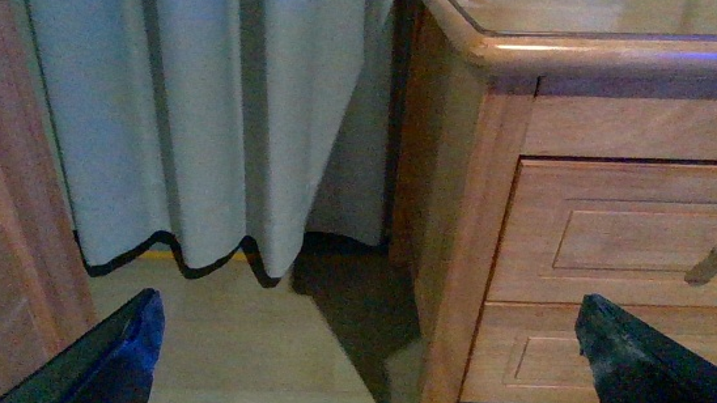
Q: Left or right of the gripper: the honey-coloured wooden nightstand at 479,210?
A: right
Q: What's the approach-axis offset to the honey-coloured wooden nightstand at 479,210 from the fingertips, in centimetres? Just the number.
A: 28
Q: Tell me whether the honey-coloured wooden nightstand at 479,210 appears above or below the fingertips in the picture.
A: above
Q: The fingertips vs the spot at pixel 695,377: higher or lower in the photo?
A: higher
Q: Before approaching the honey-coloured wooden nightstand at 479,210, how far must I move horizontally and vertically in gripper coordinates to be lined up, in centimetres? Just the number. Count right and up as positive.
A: 12, -14
